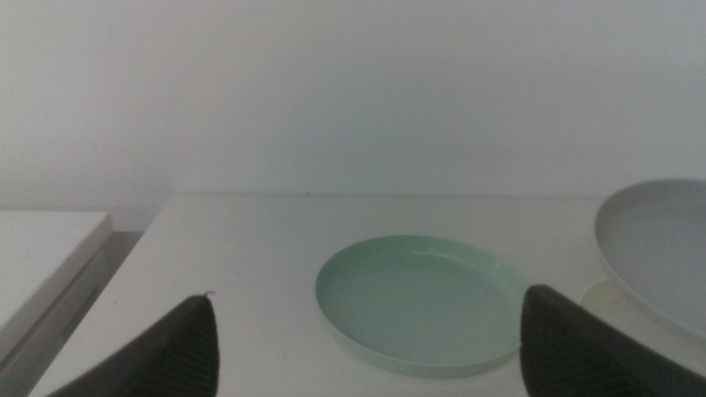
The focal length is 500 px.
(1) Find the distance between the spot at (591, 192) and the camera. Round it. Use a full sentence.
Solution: The range from the camera to the spot at (591, 192) is 26 inches.
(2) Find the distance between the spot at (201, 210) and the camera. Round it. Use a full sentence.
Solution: The range from the camera to the spot at (201, 210) is 24 inches.
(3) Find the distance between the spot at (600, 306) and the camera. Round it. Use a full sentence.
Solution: The range from the camera to the spot at (600, 306) is 17 inches.
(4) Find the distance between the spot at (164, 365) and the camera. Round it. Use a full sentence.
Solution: The range from the camera to the spot at (164, 365) is 4 inches.
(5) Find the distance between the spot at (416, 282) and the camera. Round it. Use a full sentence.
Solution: The range from the camera to the spot at (416, 282) is 18 inches.
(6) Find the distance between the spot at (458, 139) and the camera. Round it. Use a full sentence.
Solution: The range from the camera to the spot at (458, 139) is 24 inches.
